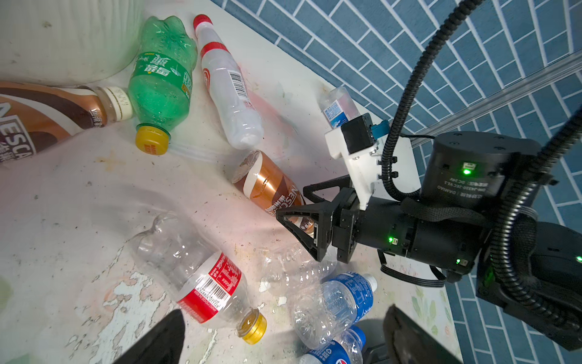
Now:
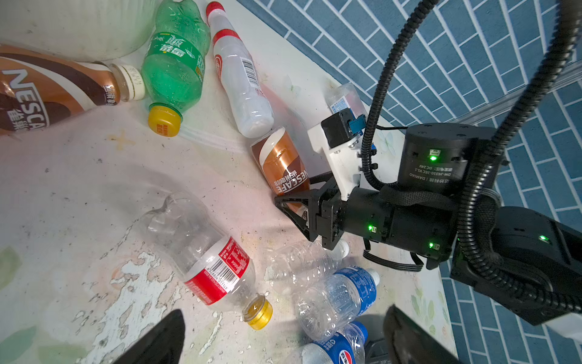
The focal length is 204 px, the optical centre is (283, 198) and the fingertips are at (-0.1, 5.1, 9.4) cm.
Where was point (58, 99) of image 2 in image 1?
[44, 127]
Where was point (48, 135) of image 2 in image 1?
[36, 162]
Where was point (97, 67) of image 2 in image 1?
[82, 92]
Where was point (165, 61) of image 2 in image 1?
[150, 81]
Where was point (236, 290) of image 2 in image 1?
[228, 307]
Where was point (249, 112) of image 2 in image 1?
[238, 125]
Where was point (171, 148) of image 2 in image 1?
[161, 165]
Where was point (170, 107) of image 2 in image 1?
[157, 127]
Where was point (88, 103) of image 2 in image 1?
[74, 129]
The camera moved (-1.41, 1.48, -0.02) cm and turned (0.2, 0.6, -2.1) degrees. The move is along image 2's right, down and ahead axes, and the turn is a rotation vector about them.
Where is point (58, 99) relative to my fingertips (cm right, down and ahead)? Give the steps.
Match in image 1: (44, 127)
Lens distortion: small, but non-square pixels can throw off triangulation
Depth: about 16.9 cm
Right of the camera: about -18.6 cm
Down from the camera: about -7.8 cm
Offset = (right, down, depth) - fingertips = (-18.6, -7.8, 16.9) - (-0.1, 5.1, 9.4) = (-18.5, -12.9, 7.5) cm
Between the fingers? no
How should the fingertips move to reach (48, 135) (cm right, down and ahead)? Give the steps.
Match in image 1: (36, 162)
Lens distortion: small, but non-square pixels can throw off triangulation
Depth: about 19.0 cm
Right of the camera: about -21.8 cm
Down from the camera: about -5.6 cm
Offset = (right, down, depth) - fingertips = (-21.8, -5.6, 19.0) - (-0.1, 5.1, 9.4) = (-21.7, -10.7, 9.6) cm
Between the fingers? no
